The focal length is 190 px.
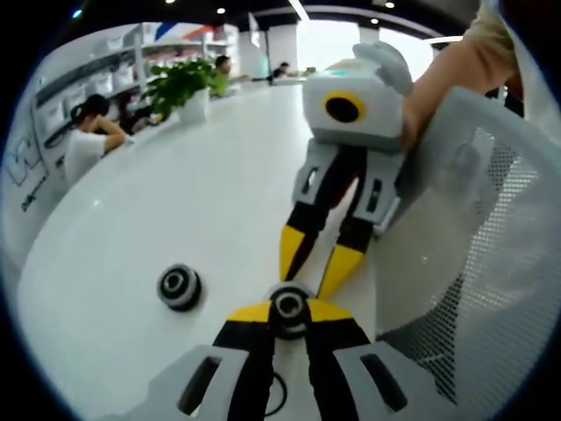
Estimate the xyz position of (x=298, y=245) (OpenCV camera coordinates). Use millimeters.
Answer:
(10, 23, 144)

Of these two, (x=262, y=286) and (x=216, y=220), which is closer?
(x=262, y=286)

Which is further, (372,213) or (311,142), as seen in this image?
(311,142)

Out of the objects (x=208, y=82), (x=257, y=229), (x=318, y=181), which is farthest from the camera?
(x=208, y=82)

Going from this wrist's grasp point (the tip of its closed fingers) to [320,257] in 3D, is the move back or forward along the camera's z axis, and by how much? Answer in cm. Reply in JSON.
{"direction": "forward", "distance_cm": 5.4}

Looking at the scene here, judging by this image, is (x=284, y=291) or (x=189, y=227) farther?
(x=189, y=227)

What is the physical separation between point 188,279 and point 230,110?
776mm

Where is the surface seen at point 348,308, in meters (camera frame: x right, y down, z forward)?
(0.051, 0.075, 0.133)

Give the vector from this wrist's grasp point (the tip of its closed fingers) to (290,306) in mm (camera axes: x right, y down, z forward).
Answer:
(0, 7, 9)

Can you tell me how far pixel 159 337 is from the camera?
11.1 centimetres

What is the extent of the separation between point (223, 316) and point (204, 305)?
2.1 cm

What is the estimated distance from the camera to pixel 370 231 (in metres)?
0.12

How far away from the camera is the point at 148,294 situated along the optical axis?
141 mm

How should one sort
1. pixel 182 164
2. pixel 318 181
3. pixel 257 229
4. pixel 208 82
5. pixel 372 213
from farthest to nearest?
pixel 208 82, pixel 182 164, pixel 257 229, pixel 318 181, pixel 372 213

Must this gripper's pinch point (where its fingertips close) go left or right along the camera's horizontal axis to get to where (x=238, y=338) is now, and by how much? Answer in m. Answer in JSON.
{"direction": "left", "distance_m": 0.023}

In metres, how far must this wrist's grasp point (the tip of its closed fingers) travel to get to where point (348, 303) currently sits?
0.05

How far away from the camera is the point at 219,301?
0.465 feet

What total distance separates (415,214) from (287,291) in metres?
0.16

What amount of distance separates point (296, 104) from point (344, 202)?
61.9cm

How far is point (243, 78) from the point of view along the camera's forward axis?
4.866ft

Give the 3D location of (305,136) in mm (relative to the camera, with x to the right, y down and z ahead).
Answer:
(43, -176, 387)

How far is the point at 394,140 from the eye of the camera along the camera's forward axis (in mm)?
106

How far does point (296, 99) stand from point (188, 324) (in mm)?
921

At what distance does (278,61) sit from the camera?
3.60 metres

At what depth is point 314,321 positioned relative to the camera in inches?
3.25

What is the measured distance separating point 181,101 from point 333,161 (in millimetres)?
672

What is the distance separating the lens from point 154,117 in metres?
0.76
